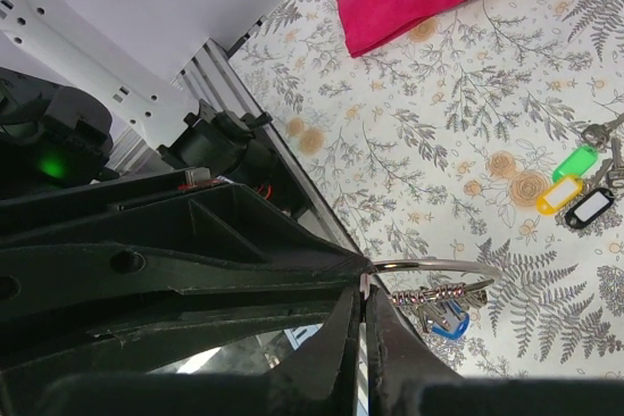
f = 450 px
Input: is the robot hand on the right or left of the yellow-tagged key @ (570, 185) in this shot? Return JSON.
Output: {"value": "left"}
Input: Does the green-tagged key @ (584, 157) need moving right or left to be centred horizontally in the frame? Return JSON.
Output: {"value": "left"}
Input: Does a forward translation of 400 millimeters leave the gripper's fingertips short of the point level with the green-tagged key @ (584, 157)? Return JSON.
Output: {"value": false}
